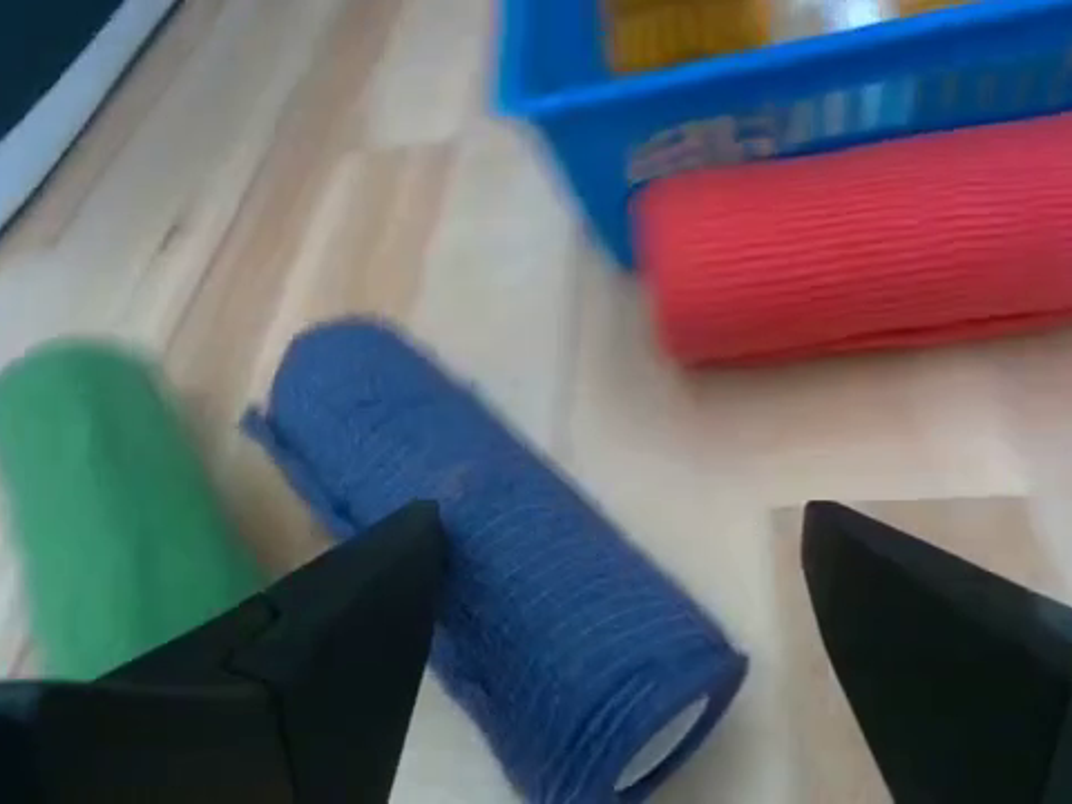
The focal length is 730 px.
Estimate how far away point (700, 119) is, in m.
0.14
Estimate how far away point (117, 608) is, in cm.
12.7
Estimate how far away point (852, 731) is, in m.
0.12
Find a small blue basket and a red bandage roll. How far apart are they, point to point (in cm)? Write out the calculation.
Small blue basket: at (999, 59), depth ~ 12.8 cm
Red bandage roll: at (994, 231), depth ~ 12.9 cm
Offset in the image plane ~ 3.1 cm
Depth offset = 12.9 - 12.8 = 0.1 cm
Total distance = sqrt(offset in the image plane**2 + depth offset**2) = sqrt(3.1**2 + 0.1**2) = 3.1 cm
